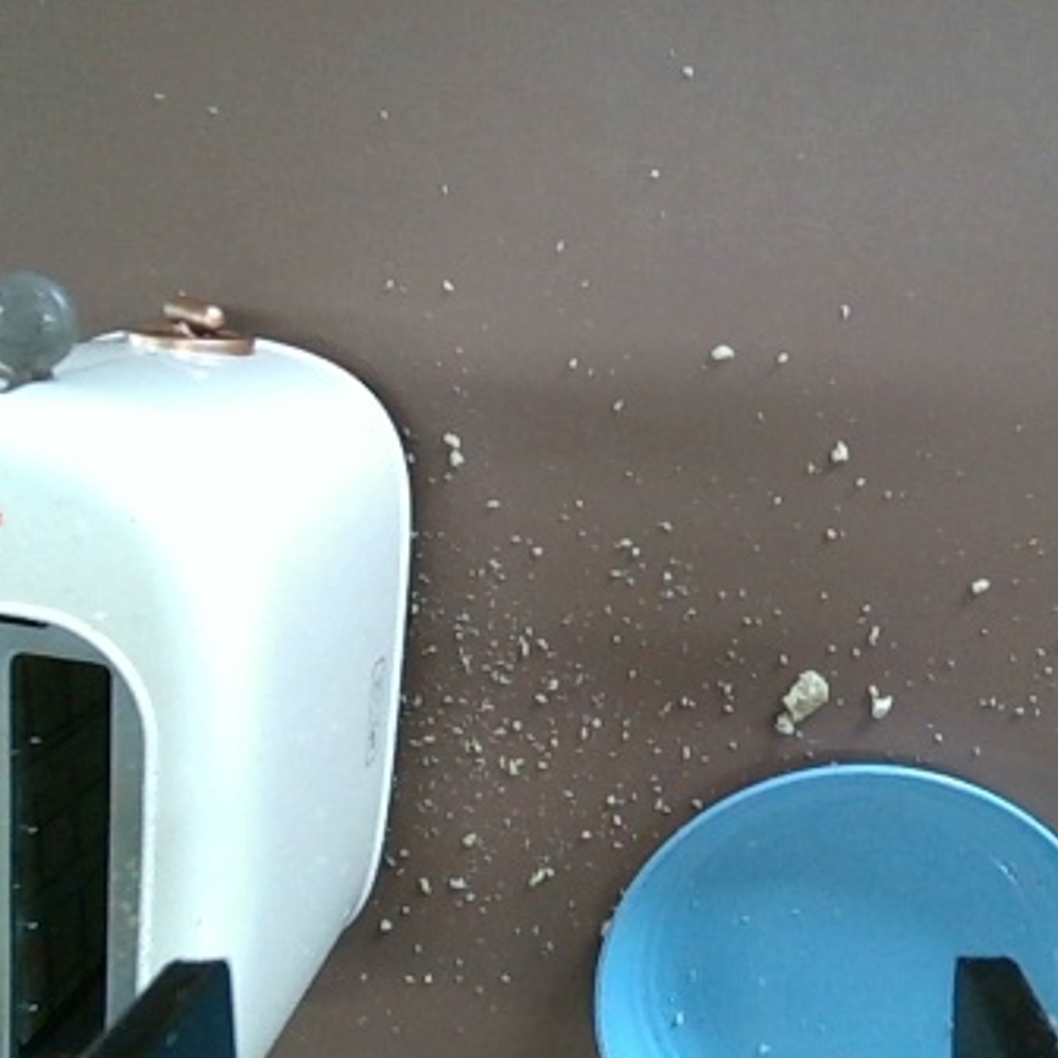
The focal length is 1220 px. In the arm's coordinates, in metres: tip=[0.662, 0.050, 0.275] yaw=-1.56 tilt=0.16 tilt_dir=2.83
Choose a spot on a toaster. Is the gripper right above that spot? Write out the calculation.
Toaster: pixel (133, 609)
Going straight down, the gripper lands at: (686, 509)
Offset right in the image: about -0.121 m
Offset up in the image: about 0.015 m (measured parallel to the ground, though from here the point appears below the landing spot)
Image right, in the arm's axes = (cos(yaw), sin(yaw)) = (cos(-1.56), sin(-1.56)) = (0.011, -1.000)
Image up, in the arm's axes = (-sin(yaw), cos(yaw)) = (1.000, 0.011)
Move = offset right * image right + offset up * image up = -0.121 * (0.011, -1.000) + 0.015 * (1.000, 0.011) = (0.014, 0.121) m
Target = tip + move = (0.662, 0.050) + (0.014, 0.121) = (0.676, 0.171) m
Distance to move = sqrt(0.014^2 + 0.121^2) = 0.122 m
Lined up (within 0.02 m)? 0.122 >= 0.02, so no
